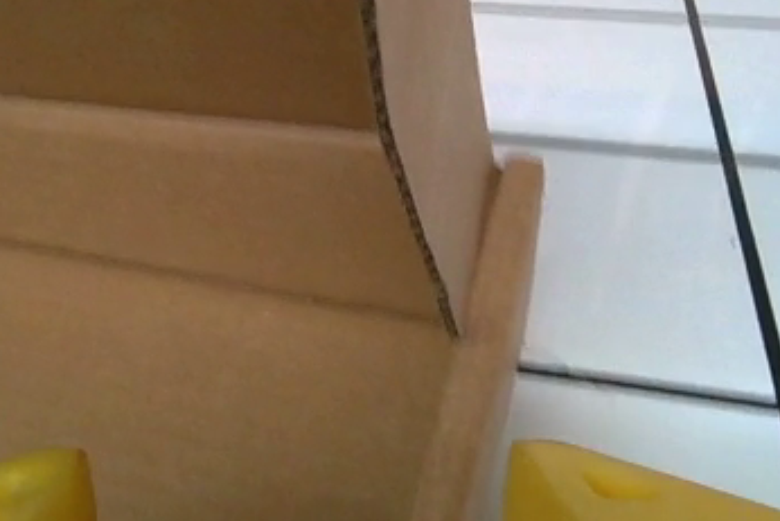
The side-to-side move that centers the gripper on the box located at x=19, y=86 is 62 mm to the left.
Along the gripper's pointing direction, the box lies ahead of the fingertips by 124 mm.
